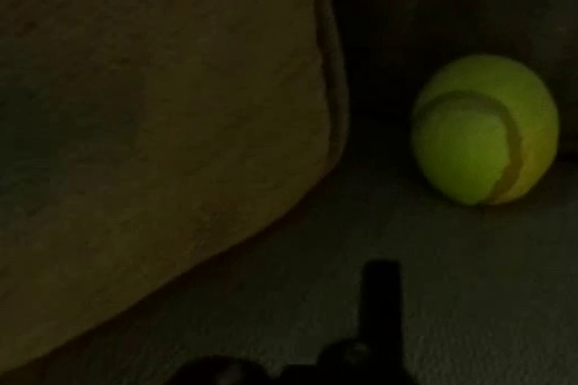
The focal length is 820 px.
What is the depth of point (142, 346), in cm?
27.7
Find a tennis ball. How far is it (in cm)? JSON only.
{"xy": [486, 129], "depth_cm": 32.9}
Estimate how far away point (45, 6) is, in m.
0.177
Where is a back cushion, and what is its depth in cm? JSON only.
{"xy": [26, 99], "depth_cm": 18.5}
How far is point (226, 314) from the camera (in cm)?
29.2
